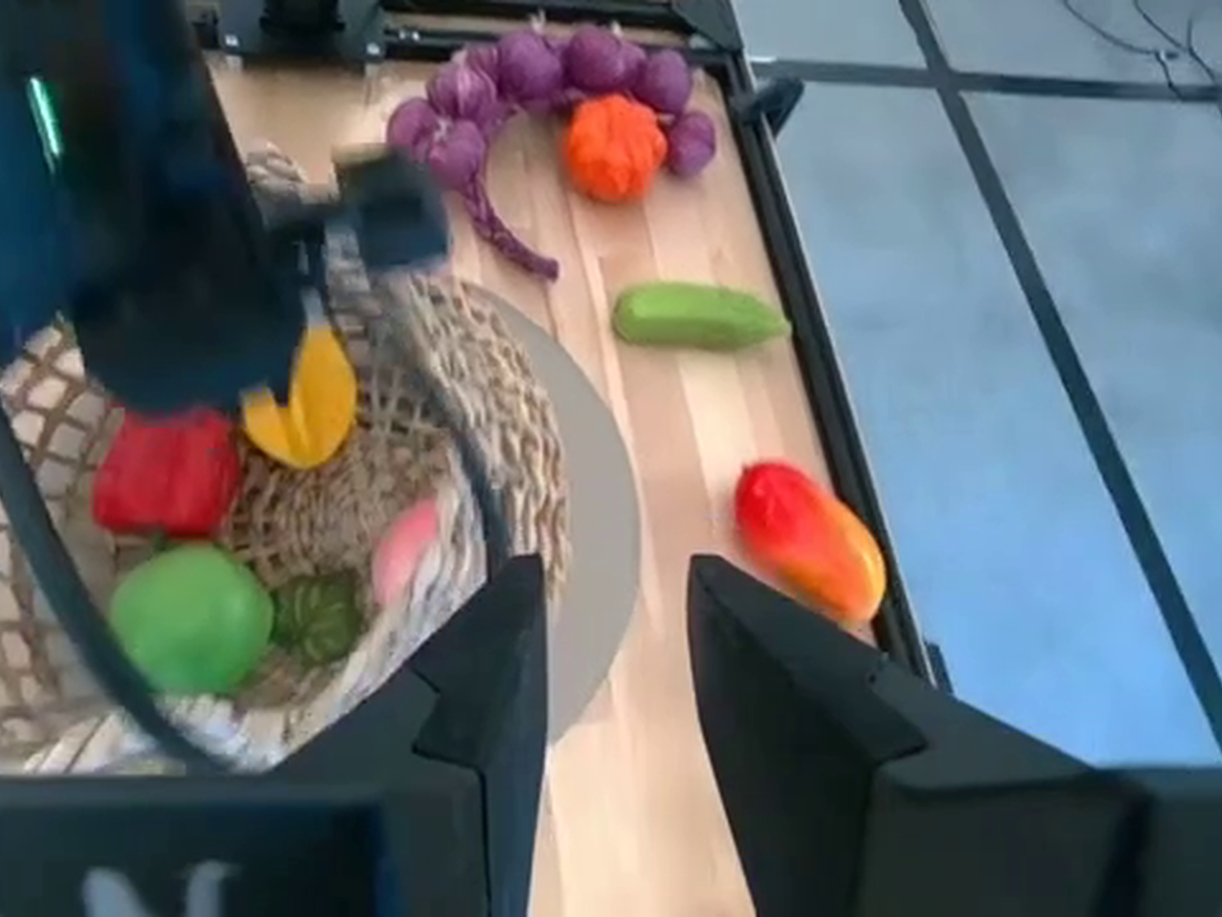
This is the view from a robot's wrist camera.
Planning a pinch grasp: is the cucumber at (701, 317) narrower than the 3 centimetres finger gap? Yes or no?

no

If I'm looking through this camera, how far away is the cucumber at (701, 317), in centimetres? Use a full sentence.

The camera sees the cucumber at (701, 317) at a depth of 59.9 centimetres.

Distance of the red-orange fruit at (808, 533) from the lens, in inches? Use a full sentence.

From where the picture was taken, the red-orange fruit at (808, 533) is about 21.0 inches away.

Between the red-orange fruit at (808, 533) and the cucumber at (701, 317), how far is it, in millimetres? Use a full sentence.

A straight line from the cucumber at (701, 317) to the red-orange fruit at (808, 533) would be 174 millimetres long.

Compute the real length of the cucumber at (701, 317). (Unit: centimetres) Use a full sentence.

The real-world length of the cucumber at (701, 317) comes to approximately 13.2 centimetres.

